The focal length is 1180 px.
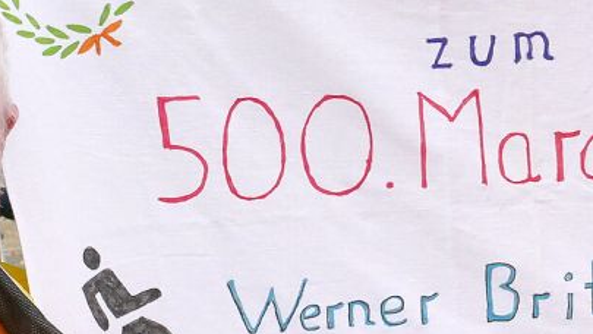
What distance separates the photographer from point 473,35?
84.1 inches

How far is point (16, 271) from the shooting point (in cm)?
196

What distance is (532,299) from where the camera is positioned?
215 cm

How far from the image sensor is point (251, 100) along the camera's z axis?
6.77ft

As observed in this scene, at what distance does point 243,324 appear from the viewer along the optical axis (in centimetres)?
205

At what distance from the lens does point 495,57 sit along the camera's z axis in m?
2.14

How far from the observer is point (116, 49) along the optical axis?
2.01 metres
